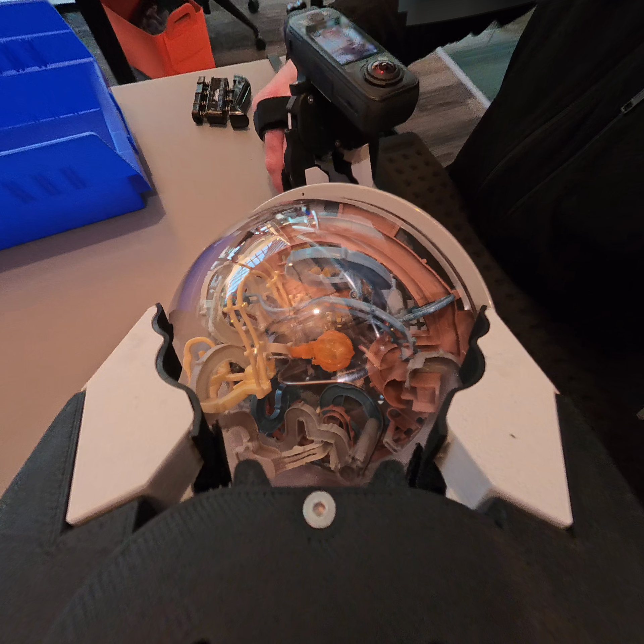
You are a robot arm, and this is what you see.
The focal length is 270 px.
Can you see whether the surface at x=40, y=369 or the surface at x=114, y=218 is farther from the camera?
=> The surface at x=114, y=218.
Can you see whether the surface at x=128, y=28 or the surface at x=510, y=226 is farther from the camera?
=> The surface at x=128, y=28.
Can you see whether the surface at x=292, y=192 or the surface at x=159, y=79 is farther from the camera?
=> The surface at x=159, y=79.
